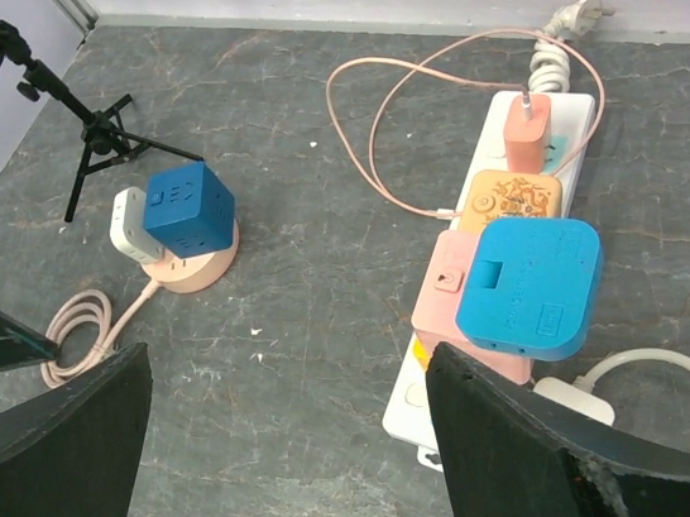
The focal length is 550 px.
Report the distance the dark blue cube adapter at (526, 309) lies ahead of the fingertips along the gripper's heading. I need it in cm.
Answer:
6cm
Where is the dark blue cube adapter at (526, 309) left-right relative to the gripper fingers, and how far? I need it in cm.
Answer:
right by 10cm
